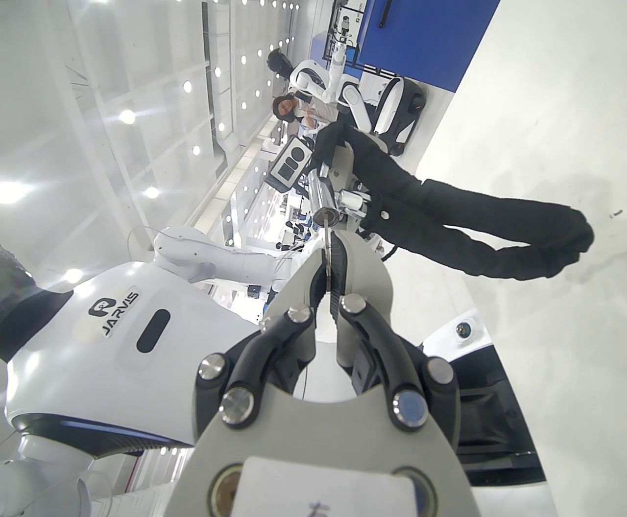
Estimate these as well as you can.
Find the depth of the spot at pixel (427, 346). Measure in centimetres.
80.9 centimetres.
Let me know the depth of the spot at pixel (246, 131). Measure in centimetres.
575.2 centimetres.
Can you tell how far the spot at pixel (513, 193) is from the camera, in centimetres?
33.9 centimetres.
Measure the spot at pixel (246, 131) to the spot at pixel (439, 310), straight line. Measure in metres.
6.033 metres.
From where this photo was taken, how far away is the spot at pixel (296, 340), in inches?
3.2 inches.
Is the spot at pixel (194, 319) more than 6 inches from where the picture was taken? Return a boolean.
True
